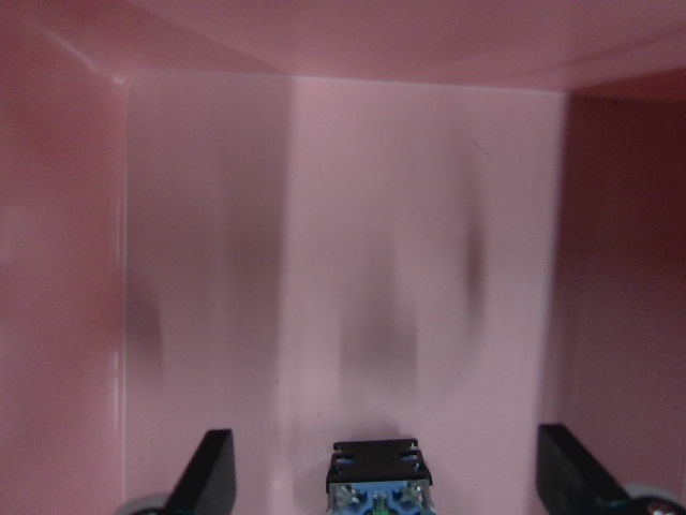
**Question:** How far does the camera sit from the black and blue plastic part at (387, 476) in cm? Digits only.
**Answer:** 16.1

